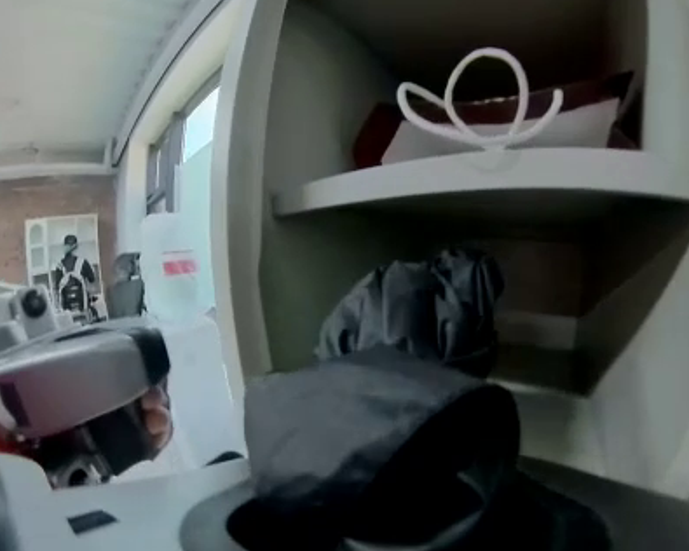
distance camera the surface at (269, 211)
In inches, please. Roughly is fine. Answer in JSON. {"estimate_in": 9}
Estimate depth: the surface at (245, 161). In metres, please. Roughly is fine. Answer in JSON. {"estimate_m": 0.18}
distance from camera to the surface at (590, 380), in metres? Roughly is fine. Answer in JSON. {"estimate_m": 0.19}
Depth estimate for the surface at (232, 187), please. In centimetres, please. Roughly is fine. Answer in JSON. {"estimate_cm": 18}
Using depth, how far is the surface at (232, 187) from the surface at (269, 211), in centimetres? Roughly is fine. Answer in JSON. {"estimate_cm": 4}
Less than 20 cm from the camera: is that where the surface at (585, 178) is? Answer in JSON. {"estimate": true}
